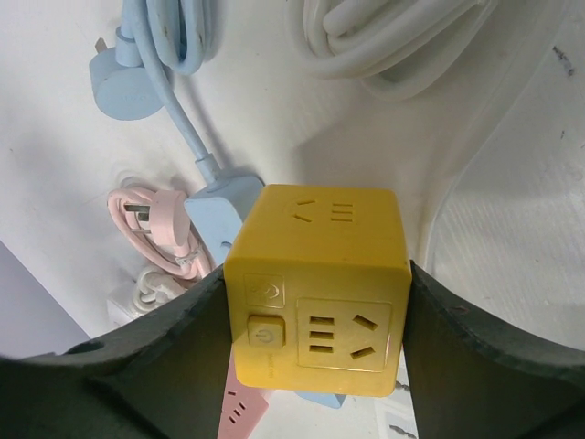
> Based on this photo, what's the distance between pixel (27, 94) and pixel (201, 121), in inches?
7.6 in
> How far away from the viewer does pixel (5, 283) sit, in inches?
27.4 in
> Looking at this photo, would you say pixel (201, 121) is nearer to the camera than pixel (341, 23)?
No
